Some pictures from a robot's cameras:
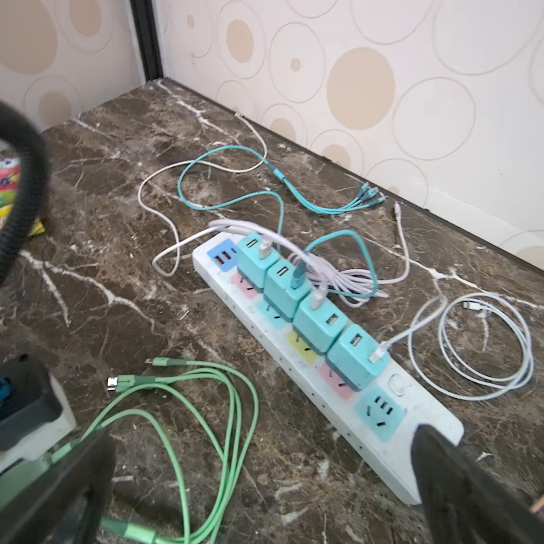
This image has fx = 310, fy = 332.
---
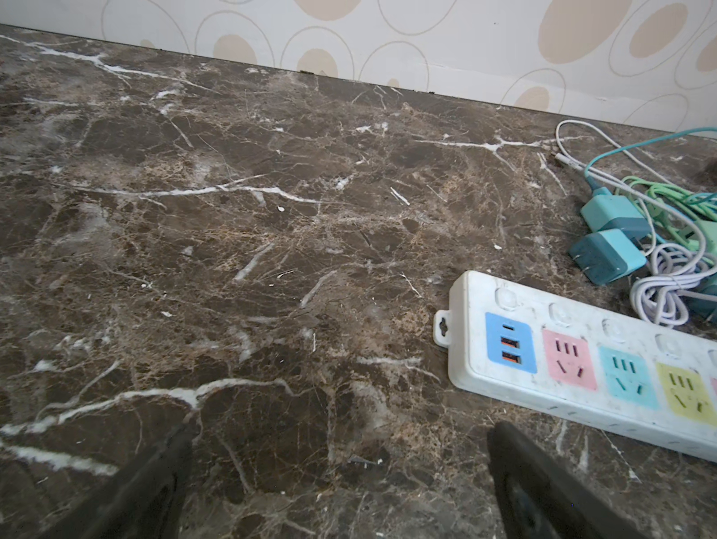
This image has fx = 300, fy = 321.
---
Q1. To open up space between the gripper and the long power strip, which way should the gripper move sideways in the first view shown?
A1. left

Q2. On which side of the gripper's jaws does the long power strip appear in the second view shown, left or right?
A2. right

